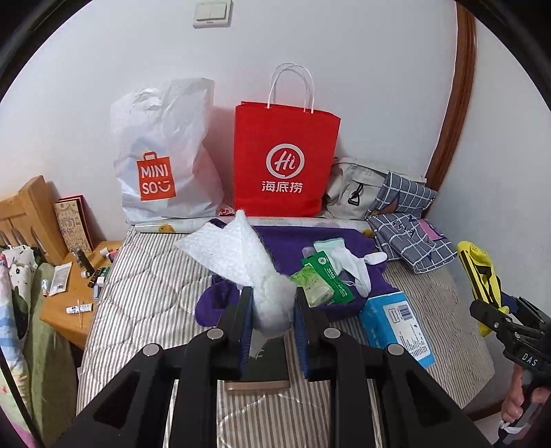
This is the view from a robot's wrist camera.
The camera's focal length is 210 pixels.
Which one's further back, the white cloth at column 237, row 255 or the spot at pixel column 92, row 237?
the spot at pixel column 92, row 237
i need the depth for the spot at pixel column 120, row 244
63.1cm
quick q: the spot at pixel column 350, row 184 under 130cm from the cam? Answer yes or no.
yes
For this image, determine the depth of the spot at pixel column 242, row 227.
14.2cm
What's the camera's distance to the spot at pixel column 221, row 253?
13.0cm
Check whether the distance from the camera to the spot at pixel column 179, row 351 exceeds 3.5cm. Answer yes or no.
yes
